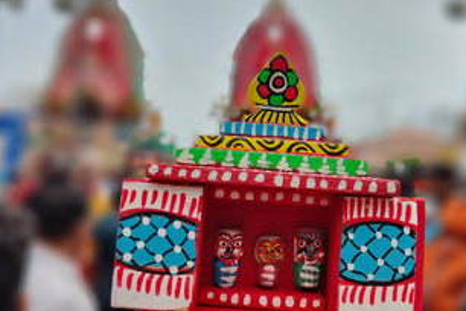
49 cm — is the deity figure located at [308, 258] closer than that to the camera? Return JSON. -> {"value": true}
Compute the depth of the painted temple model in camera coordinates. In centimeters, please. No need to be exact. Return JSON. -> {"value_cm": 30}
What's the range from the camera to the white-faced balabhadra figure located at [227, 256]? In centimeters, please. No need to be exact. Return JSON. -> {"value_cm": 30}
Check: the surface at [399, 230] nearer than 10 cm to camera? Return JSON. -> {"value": false}
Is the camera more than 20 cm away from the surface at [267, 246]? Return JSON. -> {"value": true}
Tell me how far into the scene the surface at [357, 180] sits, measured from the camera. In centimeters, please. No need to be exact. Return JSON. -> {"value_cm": 28}
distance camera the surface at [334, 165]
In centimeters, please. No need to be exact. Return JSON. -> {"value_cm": 28}
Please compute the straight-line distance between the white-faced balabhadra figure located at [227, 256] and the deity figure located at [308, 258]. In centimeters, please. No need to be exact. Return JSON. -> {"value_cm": 2}
